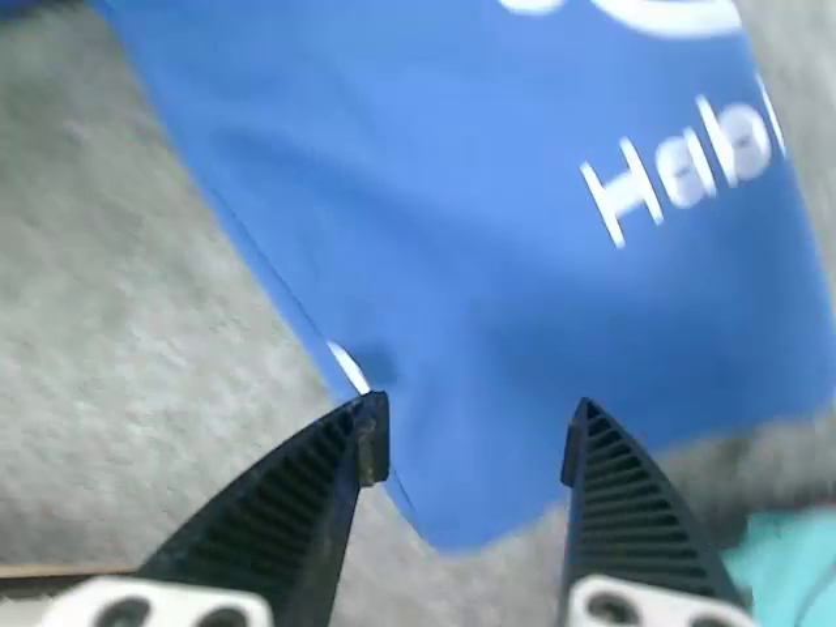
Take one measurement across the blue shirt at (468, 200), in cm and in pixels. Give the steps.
True size: about 16.0 cm
Edge pixels: (261, 282), (763, 85)
Size in the image = sqrt((763 - 261)^2 + (282 - 85)^2) = 539 px
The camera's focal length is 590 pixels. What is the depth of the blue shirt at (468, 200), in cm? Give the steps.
Distance = focal length * true size / size in the image = 590 * 16.0 / 539 = 17.5 cm
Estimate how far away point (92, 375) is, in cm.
19.1
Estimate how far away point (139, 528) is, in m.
0.21
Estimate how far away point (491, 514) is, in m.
0.21
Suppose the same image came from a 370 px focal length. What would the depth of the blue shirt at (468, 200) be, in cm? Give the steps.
Distance = focal length * true size / size in the image = 370 * 16.0 / 539 = 11.0 cm
